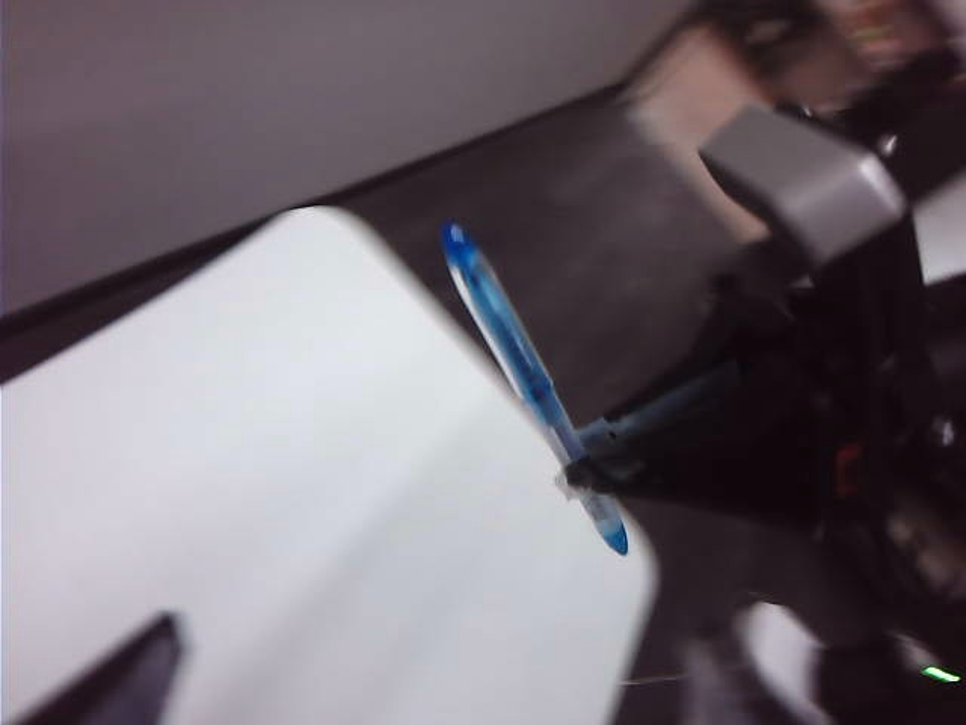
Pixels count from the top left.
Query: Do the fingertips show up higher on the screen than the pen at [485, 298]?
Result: No.
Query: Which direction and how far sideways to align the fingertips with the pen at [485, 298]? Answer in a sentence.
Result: The TCP must translate sideways to align with the pen at [485, 298], by 5 mm to the right.
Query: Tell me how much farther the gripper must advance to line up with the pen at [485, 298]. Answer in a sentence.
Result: The forward distance from the fingertips along the gripper's pointing direction to the pen at [485, 298] is 123 mm.
